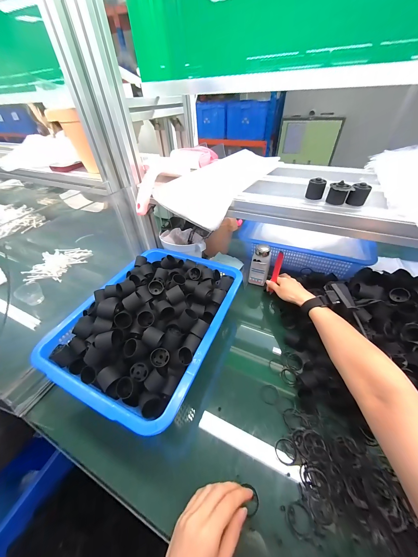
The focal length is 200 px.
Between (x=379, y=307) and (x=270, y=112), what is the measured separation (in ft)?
8.22

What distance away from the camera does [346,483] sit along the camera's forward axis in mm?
303

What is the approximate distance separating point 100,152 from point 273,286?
0.54 m

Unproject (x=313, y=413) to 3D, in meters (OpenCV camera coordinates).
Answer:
(0.201, 0.259, 0.383)

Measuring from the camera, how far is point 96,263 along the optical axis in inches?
54.05

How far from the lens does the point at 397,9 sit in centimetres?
39.8

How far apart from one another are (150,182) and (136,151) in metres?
0.07

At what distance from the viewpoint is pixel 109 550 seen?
0.53 m

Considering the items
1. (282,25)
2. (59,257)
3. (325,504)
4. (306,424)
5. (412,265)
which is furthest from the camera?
(59,257)

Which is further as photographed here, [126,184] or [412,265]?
[412,265]

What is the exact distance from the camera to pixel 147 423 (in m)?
0.28

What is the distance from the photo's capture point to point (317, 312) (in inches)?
15.90

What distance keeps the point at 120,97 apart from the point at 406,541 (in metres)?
0.84

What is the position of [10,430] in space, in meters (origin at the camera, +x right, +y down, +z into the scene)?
(-0.537, 0.411, 0.540)

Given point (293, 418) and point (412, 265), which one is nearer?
point (293, 418)

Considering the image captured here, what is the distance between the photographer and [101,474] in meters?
0.33

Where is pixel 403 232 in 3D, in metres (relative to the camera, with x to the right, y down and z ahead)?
(0.310, -0.073, 0.318)

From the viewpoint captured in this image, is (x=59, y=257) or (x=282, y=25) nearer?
(x=282, y=25)

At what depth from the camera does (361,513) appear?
28.5cm

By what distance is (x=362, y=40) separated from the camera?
469 millimetres

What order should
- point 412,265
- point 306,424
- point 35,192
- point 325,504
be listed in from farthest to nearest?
point 35,192 > point 412,265 > point 306,424 > point 325,504

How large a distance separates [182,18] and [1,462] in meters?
1.22

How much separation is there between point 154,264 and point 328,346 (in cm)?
44.1
